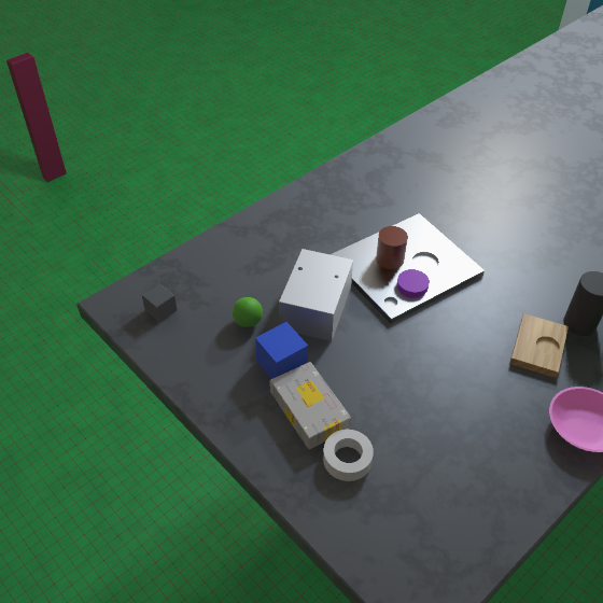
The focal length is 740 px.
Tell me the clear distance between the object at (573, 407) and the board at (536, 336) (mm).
31
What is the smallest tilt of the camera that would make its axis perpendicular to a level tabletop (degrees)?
42
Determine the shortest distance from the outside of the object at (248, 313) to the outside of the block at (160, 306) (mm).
79
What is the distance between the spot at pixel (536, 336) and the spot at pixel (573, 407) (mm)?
108
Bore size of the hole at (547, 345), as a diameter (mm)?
29
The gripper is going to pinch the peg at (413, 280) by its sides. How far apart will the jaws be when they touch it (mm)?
43
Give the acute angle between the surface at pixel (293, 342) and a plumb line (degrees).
90
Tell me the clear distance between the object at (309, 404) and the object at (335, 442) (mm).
4
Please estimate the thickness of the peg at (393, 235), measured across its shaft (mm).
40
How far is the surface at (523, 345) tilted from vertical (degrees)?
90
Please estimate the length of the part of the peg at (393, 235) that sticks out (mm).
45
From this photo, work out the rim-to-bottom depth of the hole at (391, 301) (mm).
5
